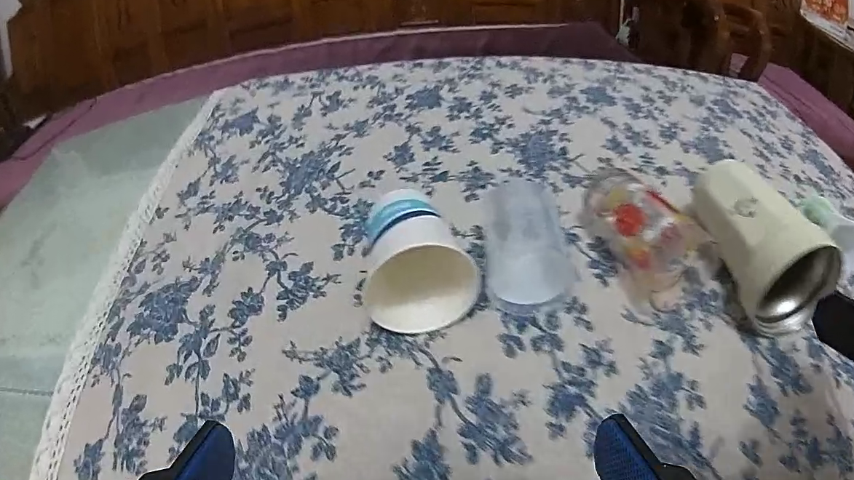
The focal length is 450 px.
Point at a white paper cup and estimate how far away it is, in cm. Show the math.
Pixel: (422, 282)
Edge pixels: (369, 260), (474, 263)
Size in the image = sqrt((474 - 369)**2 + (263 - 260)**2) = 105 px
True size ~ 6.2 cm
Distance from the camera = focal length * true size / size in the image = 450 * 6.2 / 105 = 26.6 cm
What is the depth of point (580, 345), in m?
0.277
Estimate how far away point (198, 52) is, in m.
1.110
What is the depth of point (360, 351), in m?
0.286
